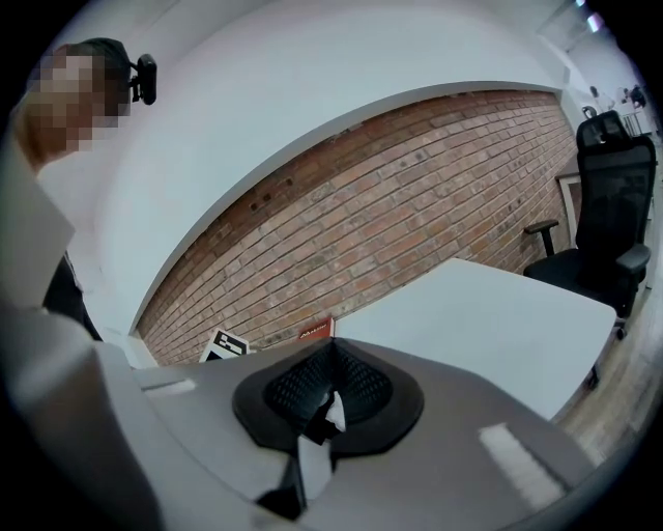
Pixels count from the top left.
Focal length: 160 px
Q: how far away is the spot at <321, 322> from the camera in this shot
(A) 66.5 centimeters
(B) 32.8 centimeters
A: A
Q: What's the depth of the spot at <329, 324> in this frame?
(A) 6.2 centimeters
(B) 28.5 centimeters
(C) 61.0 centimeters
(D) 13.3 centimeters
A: C
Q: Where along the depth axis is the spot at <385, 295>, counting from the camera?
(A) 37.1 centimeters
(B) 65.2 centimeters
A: B
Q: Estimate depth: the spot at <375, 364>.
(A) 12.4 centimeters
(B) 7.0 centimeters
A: B
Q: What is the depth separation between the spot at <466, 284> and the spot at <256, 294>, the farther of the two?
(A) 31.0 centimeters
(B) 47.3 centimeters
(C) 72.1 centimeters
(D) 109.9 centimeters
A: A
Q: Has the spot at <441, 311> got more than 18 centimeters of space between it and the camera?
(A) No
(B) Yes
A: B
